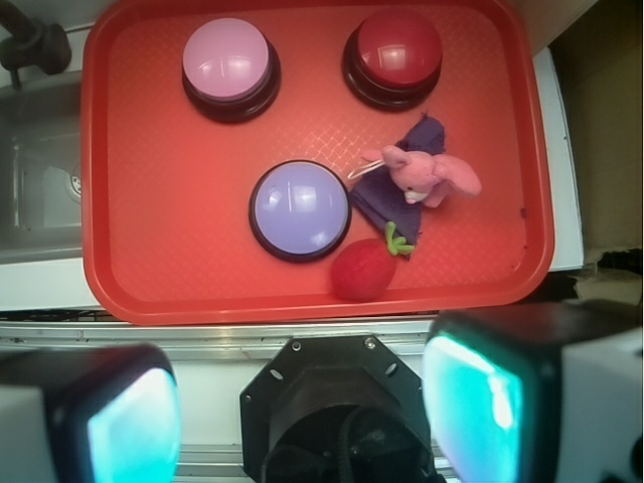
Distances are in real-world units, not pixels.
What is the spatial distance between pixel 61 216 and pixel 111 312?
0.10 metres

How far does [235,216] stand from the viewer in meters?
0.28

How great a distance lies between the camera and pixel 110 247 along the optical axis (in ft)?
0.93

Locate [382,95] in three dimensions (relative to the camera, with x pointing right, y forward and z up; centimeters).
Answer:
(6.7, 28.4, 13.2)

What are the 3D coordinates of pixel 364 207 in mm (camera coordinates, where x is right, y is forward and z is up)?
(49, 277, 32)

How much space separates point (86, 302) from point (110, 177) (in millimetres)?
111

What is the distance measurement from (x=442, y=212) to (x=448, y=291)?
0.224 feet

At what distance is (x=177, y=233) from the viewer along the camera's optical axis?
284mm

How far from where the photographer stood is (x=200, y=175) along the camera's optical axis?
0.938ft

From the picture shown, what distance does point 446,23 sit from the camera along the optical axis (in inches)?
11.79

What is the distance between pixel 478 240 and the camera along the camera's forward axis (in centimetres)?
28.9

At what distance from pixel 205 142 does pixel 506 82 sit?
0.936 ft

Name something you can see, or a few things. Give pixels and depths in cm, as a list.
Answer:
- lavender button (299,208): 25.6 cm
- red button (392,51): 26.8 cm
- strawberry (362,270): 24.8 cm
- leaves (397,243): 25.6 cm
- pink bunny (428,174): 24.6 cm
- red tray (152,243): 28.3 cm

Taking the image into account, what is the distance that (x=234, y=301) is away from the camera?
281mm

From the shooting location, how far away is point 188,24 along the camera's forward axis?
292mm
